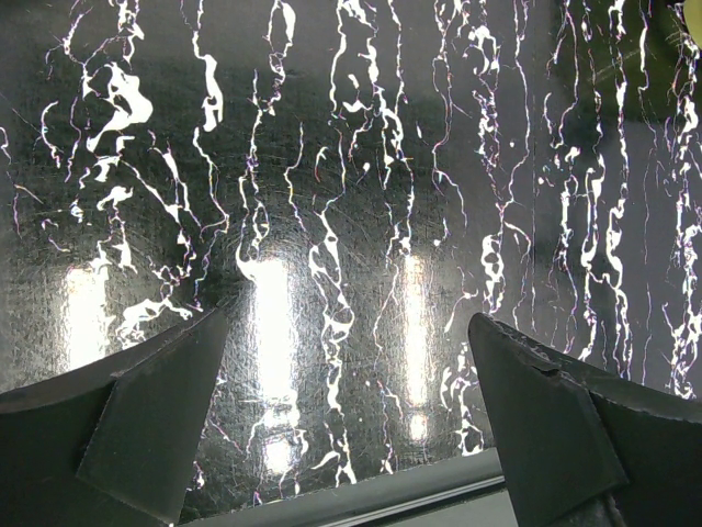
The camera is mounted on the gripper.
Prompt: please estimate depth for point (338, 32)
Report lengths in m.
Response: 0.332 m

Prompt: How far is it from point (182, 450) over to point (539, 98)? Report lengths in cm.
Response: 43.4 cm

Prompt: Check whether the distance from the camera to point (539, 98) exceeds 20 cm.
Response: yes

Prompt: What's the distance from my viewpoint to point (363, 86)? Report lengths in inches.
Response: 13.4 in

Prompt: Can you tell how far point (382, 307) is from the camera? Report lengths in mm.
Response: 353 mm

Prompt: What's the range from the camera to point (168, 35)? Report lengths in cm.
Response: 28.5 cm

